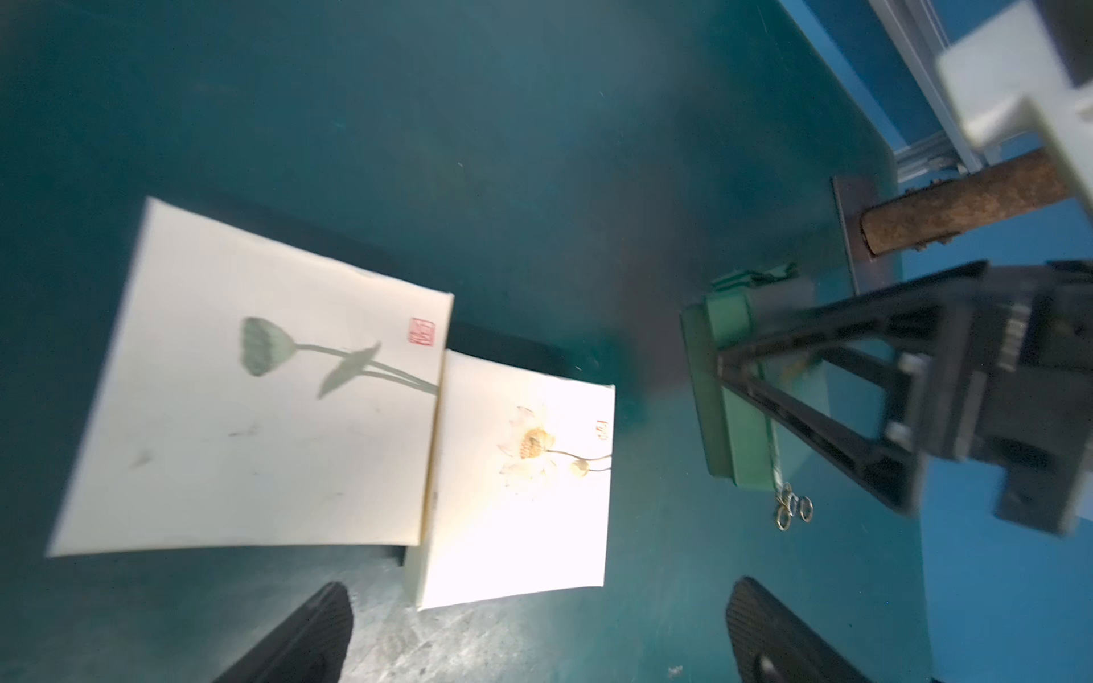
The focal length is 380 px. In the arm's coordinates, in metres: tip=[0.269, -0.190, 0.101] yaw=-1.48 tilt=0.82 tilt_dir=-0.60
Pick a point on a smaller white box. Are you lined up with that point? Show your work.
Smaller white box: pixel (514, 537)
Spot straight below the gripper: (459, 528)
Gap right in the picture: about 0.023 m
Gap up in the picture: about -0.006 m
Picture right, in the arm's axes = (cos(yaw), sin(yaw)) = (cos(-1.48), sin(-1.48)) = (0.091, -0.996)
Picture up, in the arm's axes = (-sin(yaw), cos(yaw)) = (0.996, 0.091)
Move = gap right * picture right + gap up * picture up = 0.023 * (0.091, -0.996) + (-0.006) * (0.996, 0.091) = (-0.004, -0.023) m
Target = tip + move = (0.269, -0.190) + (-0.004, -0.023) = (0.265, -0.213) m
Distance to move = sqrt((-0.004)^2 + (-0.023)^2) = 0.023 m
Lined up (within 0.02 m)? 0.023 >= 0.02, so no
